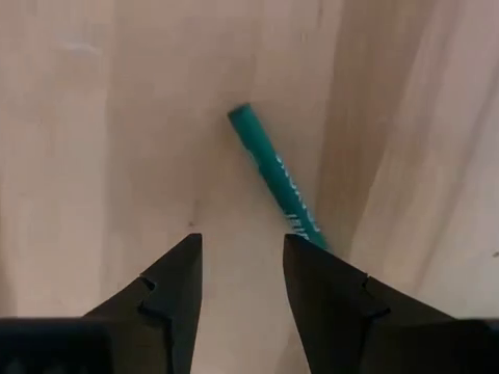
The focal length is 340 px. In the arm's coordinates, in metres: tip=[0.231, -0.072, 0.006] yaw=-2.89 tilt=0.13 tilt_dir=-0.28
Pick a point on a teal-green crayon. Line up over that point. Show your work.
Teal-green crayon: at (278, 179)
Spot straight below the gripper: (246, 226)
Offset right in the picture ≈ 0.010 m
Offset up in the picture ≈ 0.020 m
Picture right, in the arm's axes = (cos(yaw), sin(yaw)) = (cos(-2.89), sin(-2.89)) = (-0.969, -0.249)
Picture up, in the arm's axes = (-sin(yaw), cos(yaw)) = (0.249, -0.969)
Move = offset right × picture right + offset up × picture up = 0.010 × (-0.969, -0.249) + 0.020 × (0.249, -0.969) = (-0.005, -0.022) m
New position = tip + move = (0.231, -0.072) + (-0.005, -0.022) = (0.226, -0.094) m
Length of the move = √((-0.005)² + (-0.022)²) = 0.023 m
Lined up to begin with (within 0.02 m)? 0.023 ≥ 0.02, so no
